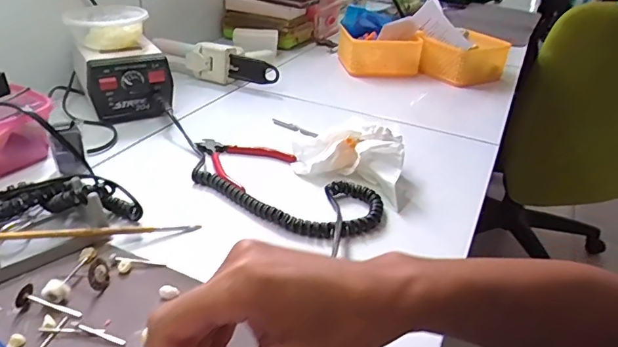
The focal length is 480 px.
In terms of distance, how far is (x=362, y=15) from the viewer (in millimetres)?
881

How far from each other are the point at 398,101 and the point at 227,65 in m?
0.341

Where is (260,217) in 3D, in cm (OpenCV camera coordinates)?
(-4.7, 4.2, 45.9)

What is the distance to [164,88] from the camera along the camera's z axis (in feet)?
2.078

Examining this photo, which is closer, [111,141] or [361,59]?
[111,141]

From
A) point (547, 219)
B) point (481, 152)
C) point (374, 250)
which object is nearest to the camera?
point (374, 250)

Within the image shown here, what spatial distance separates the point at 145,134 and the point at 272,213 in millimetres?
239

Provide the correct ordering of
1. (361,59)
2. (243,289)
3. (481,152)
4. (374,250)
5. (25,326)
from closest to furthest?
(243,289) < (25,326) < (374,250) < (481,152) < (361,59)

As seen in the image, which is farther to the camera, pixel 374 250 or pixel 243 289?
pixel 374 250

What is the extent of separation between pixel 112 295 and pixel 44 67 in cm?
44.2

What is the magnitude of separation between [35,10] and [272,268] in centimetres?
58.4

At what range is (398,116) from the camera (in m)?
0.959

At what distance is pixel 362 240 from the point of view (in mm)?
441

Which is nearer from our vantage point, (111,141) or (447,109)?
(111,141)

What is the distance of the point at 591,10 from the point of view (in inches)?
37.96

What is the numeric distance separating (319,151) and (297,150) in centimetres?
2.7

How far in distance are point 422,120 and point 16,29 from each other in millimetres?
685

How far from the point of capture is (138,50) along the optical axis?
25.22 inches

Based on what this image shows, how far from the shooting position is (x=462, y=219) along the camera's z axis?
79.9 centimetres

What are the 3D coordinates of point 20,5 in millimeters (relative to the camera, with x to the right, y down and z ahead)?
(-375, -219, 622)

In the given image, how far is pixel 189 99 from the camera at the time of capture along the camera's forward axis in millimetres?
750

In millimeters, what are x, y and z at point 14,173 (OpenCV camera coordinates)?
(-308, 0, 500)

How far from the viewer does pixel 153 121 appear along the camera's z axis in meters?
0.619
